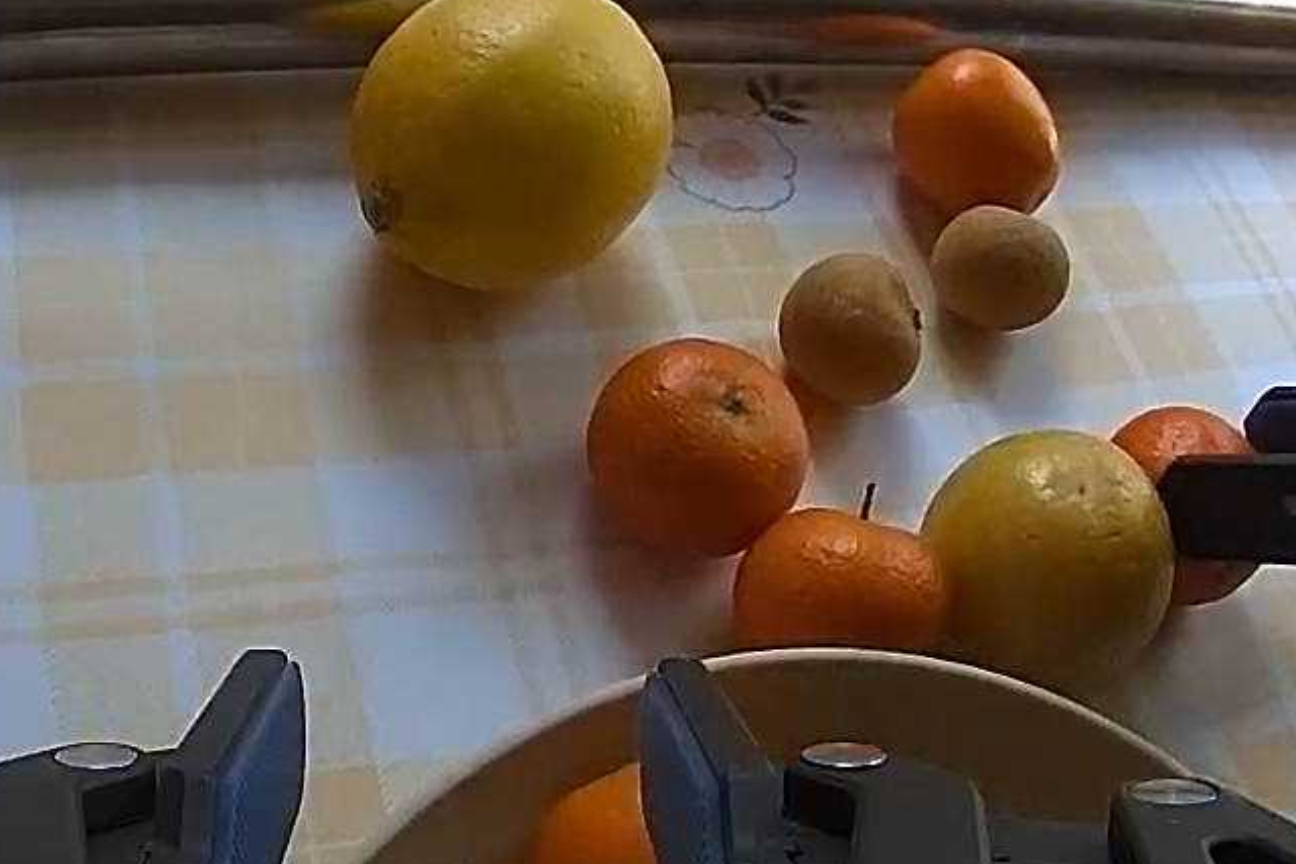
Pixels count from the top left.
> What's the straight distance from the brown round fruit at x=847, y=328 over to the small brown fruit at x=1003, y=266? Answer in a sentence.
Taking depth into account, the brown round fruit at x=847, y=328 and the small brown fruit at x=1003, y=266 are 0.046 metres apart.
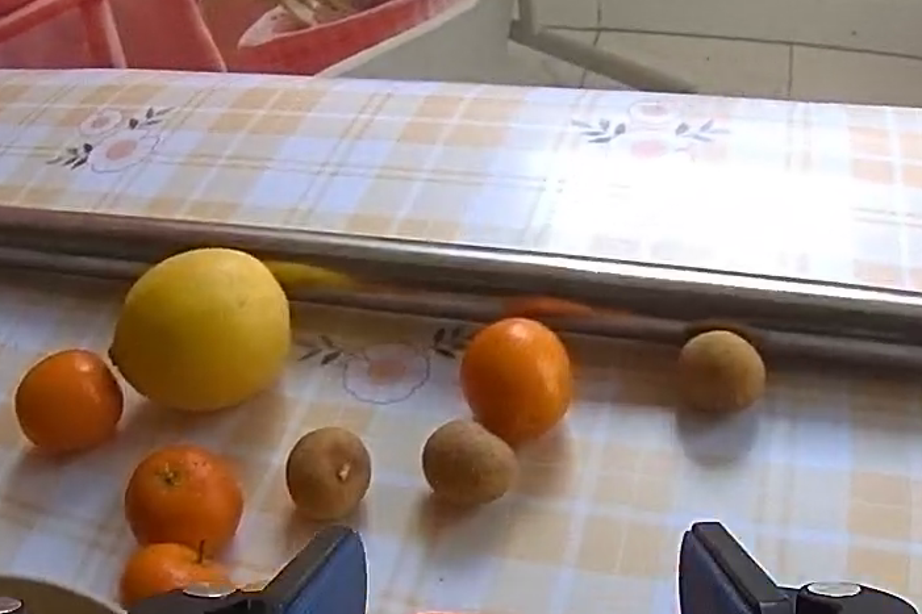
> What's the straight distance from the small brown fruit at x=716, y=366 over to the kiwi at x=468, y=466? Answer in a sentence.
Taking depth into account, the small brown fruit at x=716, y=366 and the kiwi at x=468, y=466 are 0.086 metres apart.
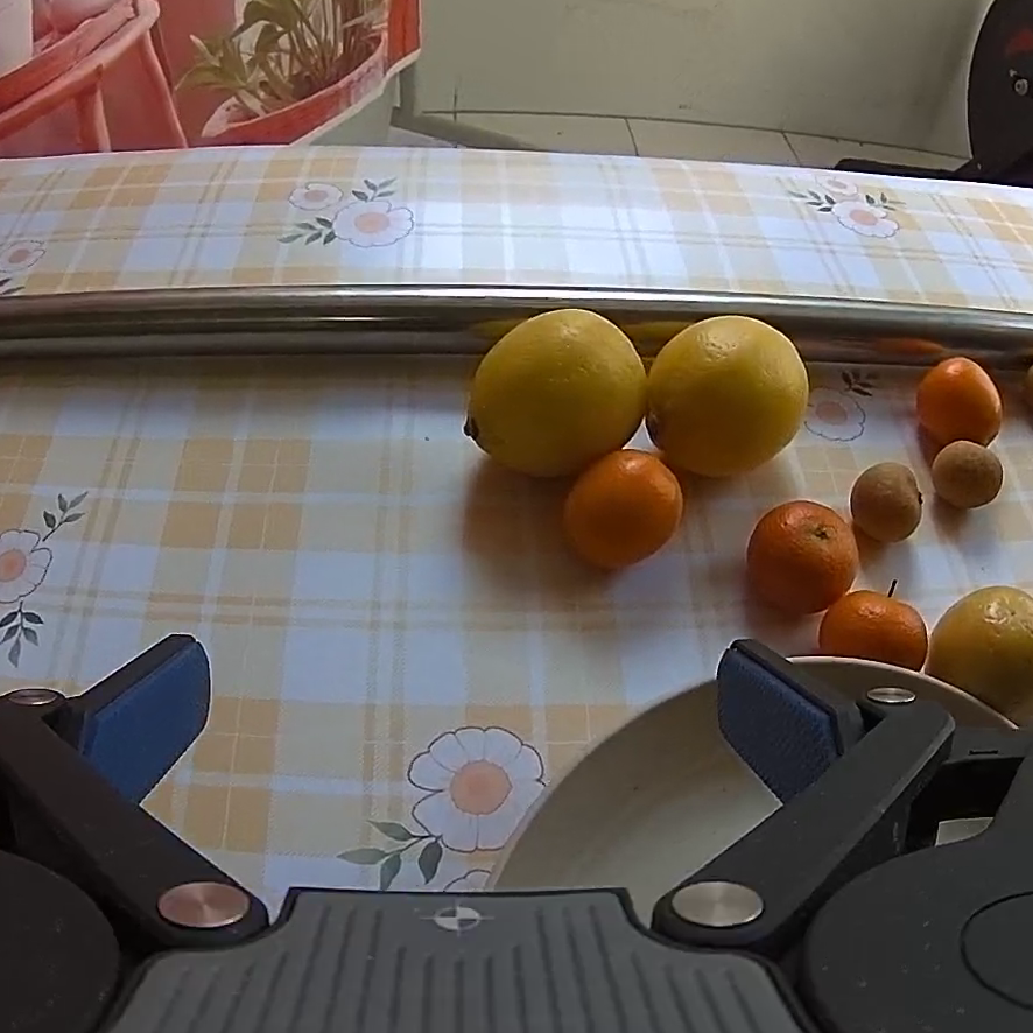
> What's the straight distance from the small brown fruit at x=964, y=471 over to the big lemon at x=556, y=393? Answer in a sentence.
Taking depth into account, the small brown fruit at x=964, y=471 and the big lemon at x=556, y=393 are 0.165 metres apart.
